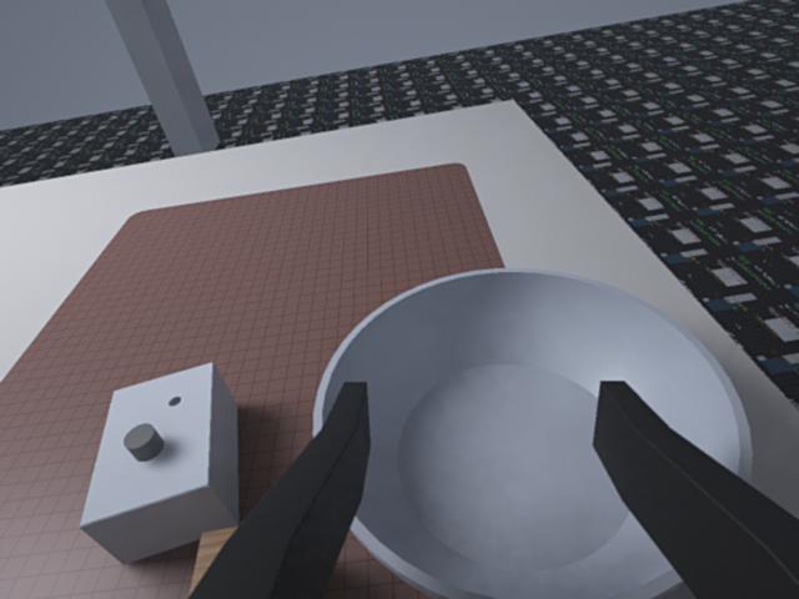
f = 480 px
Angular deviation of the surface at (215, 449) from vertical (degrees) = 2
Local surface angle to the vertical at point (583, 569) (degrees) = 49
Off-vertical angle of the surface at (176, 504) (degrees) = 0
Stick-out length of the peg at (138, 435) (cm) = 0.8
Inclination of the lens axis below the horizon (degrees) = 39
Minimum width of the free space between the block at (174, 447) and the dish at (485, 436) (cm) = 4.0
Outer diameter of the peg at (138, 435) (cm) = 1.1
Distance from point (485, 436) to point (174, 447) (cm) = 12.2
